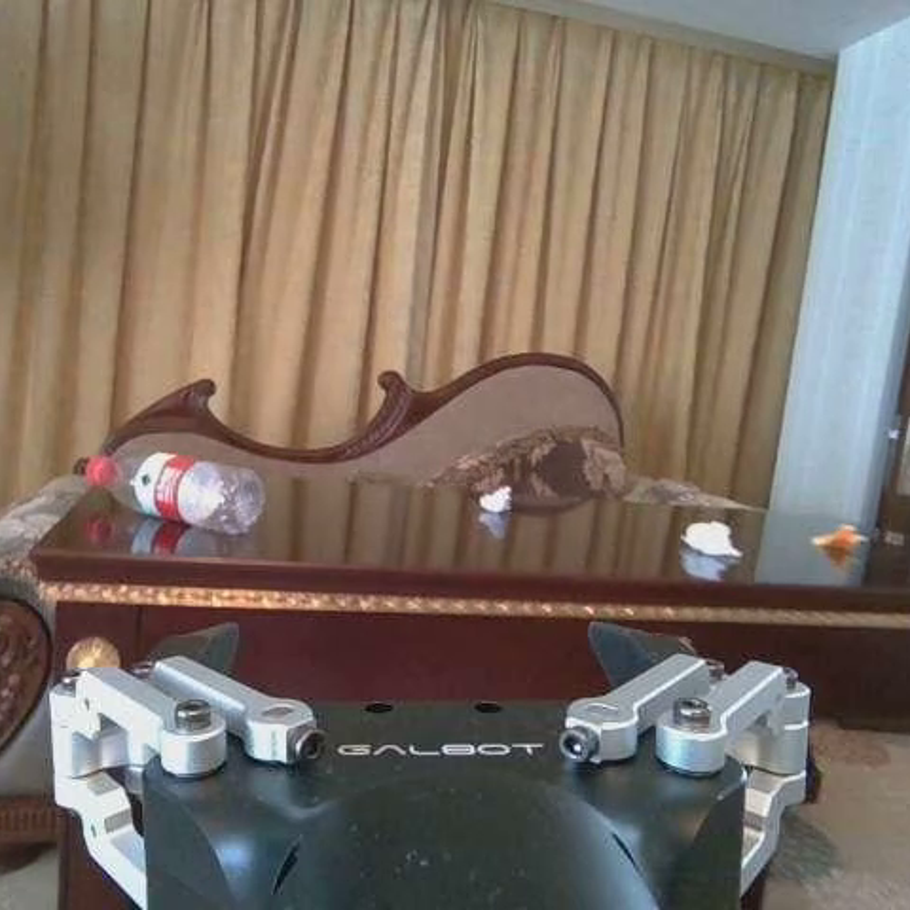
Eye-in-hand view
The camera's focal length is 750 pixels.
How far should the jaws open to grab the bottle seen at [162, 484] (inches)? 2.5 in
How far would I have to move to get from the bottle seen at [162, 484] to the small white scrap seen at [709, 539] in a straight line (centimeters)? 60.9 cm
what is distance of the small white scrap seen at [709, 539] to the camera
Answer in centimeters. 85.5 cm
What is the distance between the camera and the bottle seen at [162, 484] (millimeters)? 725 mm
